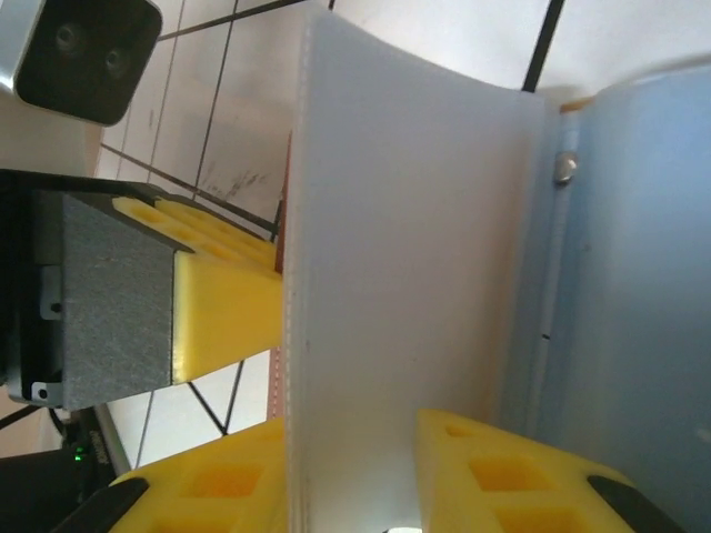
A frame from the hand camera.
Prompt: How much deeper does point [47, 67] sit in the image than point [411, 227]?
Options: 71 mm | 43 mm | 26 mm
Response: 43 mm

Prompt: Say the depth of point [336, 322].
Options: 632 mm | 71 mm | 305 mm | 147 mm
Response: 71 mm

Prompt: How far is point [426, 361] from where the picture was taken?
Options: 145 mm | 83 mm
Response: 83 mm

